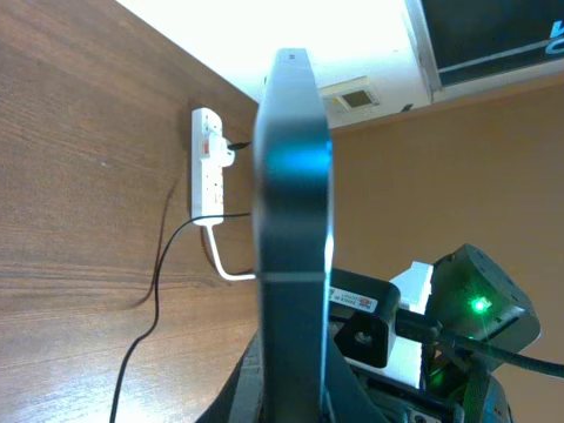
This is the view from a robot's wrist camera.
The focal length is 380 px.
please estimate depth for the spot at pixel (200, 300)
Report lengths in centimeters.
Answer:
That's 64.6 centimeters.
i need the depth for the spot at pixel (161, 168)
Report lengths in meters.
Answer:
I'd estimate 0.607 meters.
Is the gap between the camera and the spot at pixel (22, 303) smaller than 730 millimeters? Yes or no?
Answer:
yes
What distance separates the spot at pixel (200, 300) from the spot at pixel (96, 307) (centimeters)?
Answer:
Close to 19.3 centimeters.
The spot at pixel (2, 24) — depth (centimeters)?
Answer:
Its depth is about 42.3 centimeters.
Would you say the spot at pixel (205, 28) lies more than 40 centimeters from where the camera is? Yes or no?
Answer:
yes
